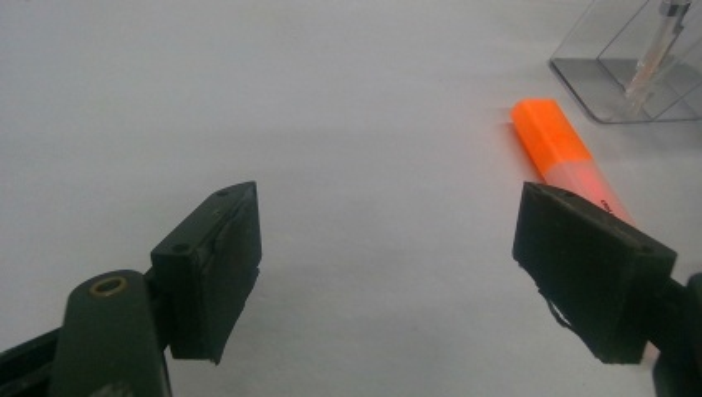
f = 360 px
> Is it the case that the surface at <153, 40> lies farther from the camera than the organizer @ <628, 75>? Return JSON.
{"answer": false}
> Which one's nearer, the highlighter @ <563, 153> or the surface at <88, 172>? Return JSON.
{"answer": "surface at <88, 172>"}
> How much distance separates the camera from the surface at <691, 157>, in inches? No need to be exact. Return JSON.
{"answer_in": 8}
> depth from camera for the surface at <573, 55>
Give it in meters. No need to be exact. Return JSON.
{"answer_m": 0.22}
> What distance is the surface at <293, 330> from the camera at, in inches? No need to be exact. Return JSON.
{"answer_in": 5}
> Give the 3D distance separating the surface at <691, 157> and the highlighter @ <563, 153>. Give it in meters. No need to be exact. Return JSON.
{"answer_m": 0.11}
